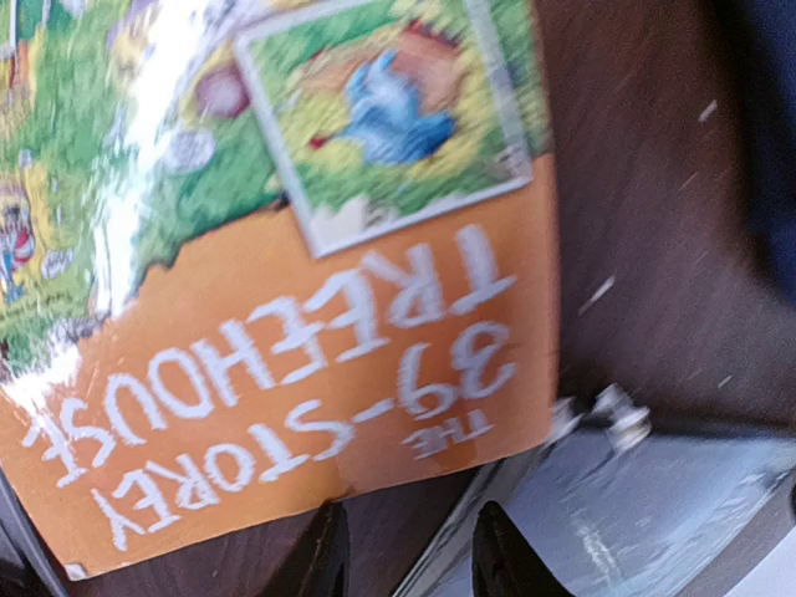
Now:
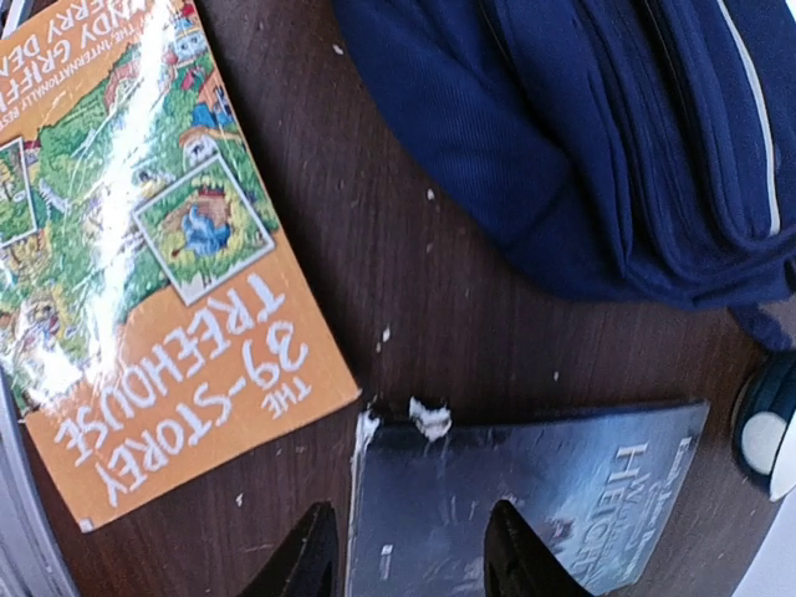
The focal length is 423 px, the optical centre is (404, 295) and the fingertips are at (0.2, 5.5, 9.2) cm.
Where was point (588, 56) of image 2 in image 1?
out of view
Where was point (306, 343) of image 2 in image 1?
[516, 363]
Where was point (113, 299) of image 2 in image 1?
[152, 213]
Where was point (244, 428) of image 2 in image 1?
[363, 467]
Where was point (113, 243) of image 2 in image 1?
[173, 91]
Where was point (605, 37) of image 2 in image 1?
out of view
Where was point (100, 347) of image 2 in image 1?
[111, 304]
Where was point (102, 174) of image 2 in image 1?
out of view
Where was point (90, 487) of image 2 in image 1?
[82, 521]
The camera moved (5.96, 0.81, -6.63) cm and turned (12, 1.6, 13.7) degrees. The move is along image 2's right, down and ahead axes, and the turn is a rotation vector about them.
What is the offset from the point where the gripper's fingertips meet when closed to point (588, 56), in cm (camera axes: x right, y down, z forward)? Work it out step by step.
In image 1: out of view, so can't triangulate
Depth ≈ 10.5 cm
Right of the camera ≈ 5.6 cm
Down from the camera ≈ -7.2 cm
Offset = (right, down, depth) - fingertips = (5.6, -7.2, 10.5) - (0.2, 5.5, 9.2) = (5.4, -12.7, 1.3) cm
If I closed now, would that point be between the fingertips? no
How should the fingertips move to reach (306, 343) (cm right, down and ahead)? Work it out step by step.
In image 1: (516, 363)
Lens distortion: small
Corrected for the turn = (516, 363) rotated by (-12, -1.6, -13.7) degrees = (533, 428)
Shift in x = 533 - 306 = 227 px
Pixels from centre = 533 - 404 = 129 px
Depth = (focal length * move right - pixels from centre * move ahead) / shift = (423 * 5.96 - 129 * (-6.63)) / 227 = (2521.08 - (-855.27)) / 227 = 3376.35 / 227 = 14.9 cm
Right of the camera = (x - centre x) * depth / focal length = (306 - 404) * 14.9 / 423 = -3.5 cm
Down from the camera = (y - centre y) * depth / focal length = (343 - 295) * 14.9 / 423 = 1.7 cm
Offset = (right, down, depth) - fingertips = (-3.5, 1.7, 14.9) - (0.2, 5.5, 9.2) = (-3.7, -3.8, 5.7) cm
If I closed now, would that point be between the fingertips? no
